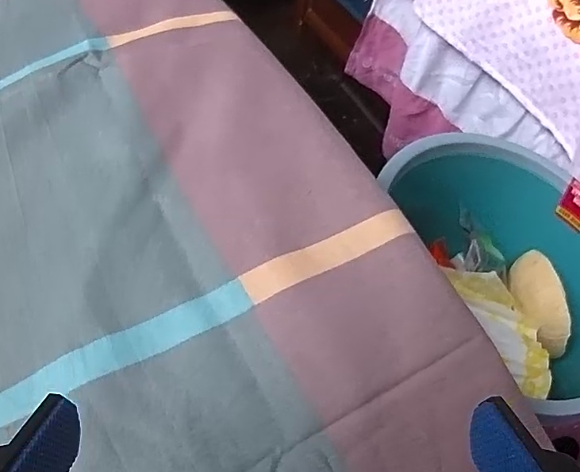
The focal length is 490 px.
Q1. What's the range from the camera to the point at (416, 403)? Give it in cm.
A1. It's roughly 18.4 cm from the lens.

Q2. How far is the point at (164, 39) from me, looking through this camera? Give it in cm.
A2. Close to 30.6 cm.

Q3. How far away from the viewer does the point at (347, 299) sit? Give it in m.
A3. The camera is 0.208 m from the point at (347, 299).

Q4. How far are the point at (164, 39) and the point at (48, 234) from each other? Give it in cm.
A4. Estimated: 16.8 cm.

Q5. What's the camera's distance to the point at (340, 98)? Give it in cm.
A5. Somewhere near 107.2 cm.

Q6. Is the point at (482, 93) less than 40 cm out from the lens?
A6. no

